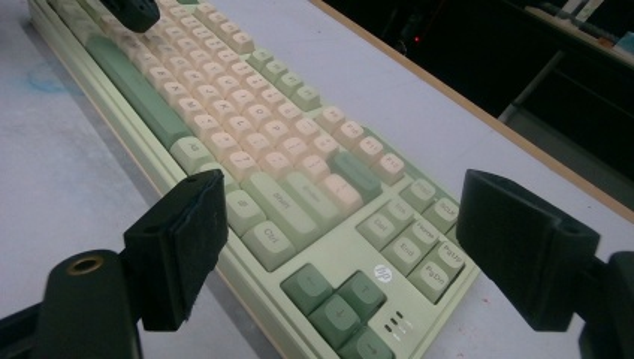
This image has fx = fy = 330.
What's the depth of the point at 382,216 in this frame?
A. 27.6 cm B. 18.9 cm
B
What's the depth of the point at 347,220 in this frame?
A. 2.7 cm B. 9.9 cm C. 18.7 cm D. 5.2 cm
C
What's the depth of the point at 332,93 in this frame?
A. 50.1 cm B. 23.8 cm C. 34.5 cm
C
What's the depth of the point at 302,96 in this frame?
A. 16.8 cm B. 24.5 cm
B
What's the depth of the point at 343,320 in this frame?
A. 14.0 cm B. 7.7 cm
A
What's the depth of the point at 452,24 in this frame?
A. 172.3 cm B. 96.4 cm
A
